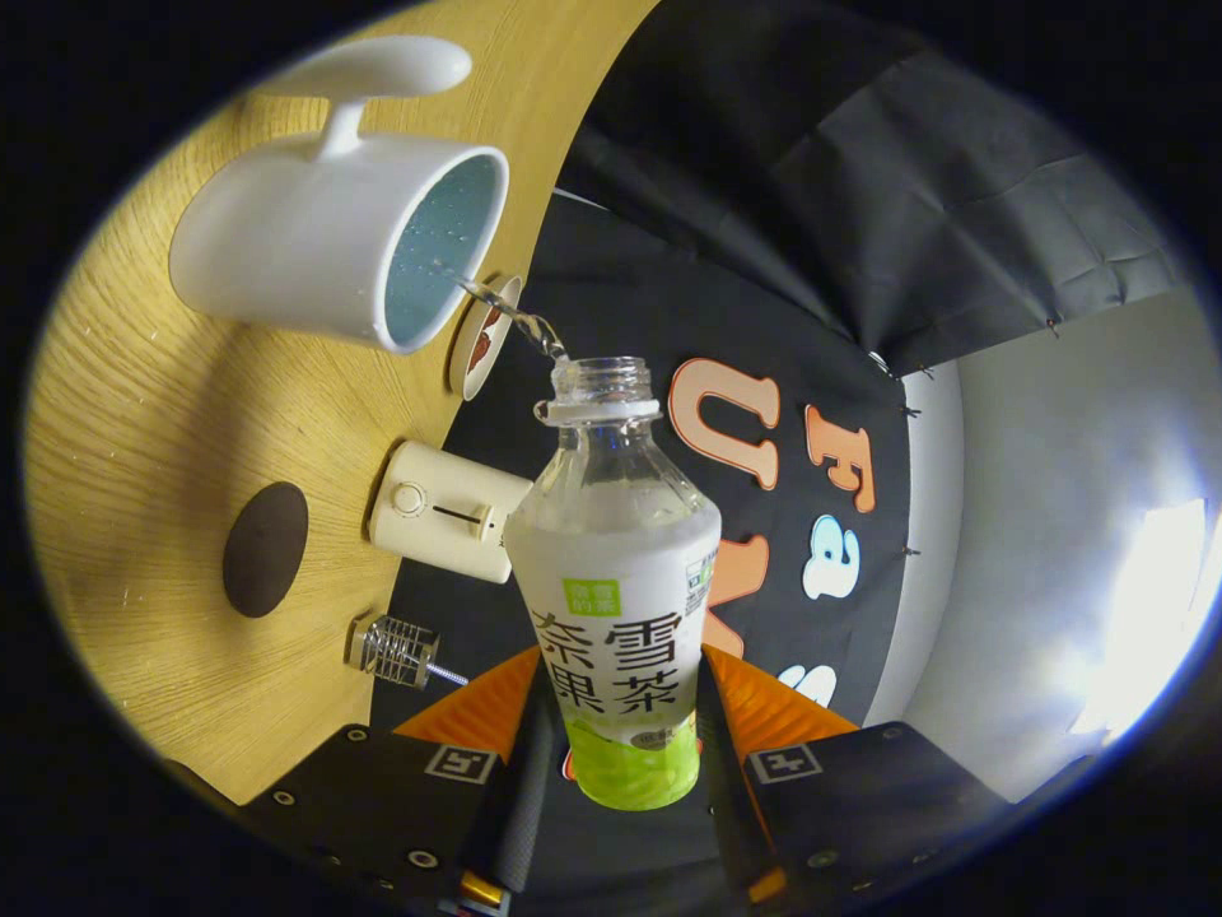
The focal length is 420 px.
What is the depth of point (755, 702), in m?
0.09
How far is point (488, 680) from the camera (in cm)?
10.7
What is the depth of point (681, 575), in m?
0.09
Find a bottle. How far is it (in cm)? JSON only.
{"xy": [614, 524], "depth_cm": 8.6}
